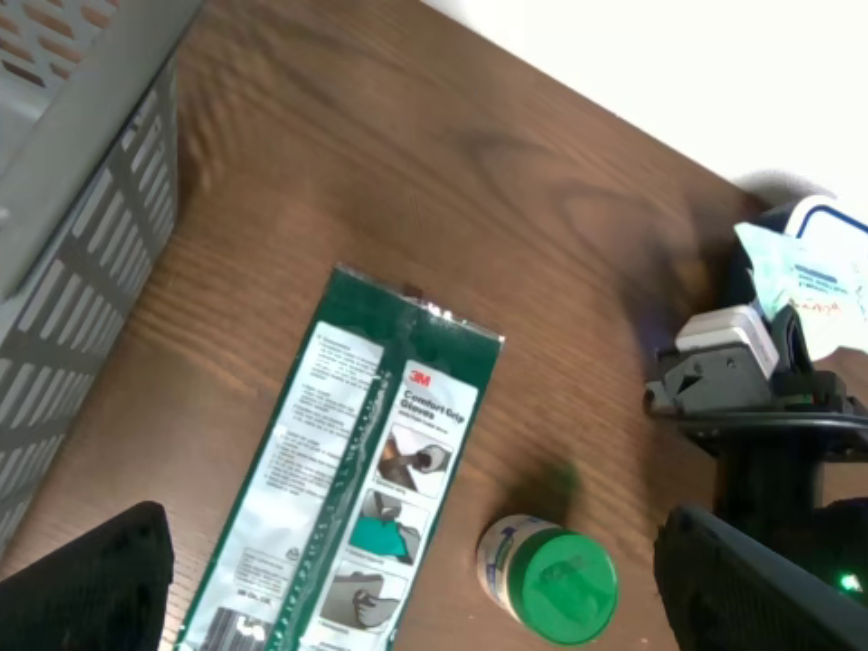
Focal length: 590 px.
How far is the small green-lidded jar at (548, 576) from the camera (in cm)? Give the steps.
Physical size ≈ 9.7 cm
Edge pixels: (485, 534), (611, 618)
Size in pixels = sqrt((611 - 485)^2 + (618 - 534)^2) = 151 px
Depth = focal length * physical size / size in pixels = 590 * 9.7 / 151 = 37.9 cm
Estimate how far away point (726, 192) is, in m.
0.542
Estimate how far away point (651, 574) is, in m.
0.463
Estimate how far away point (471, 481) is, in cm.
43.9
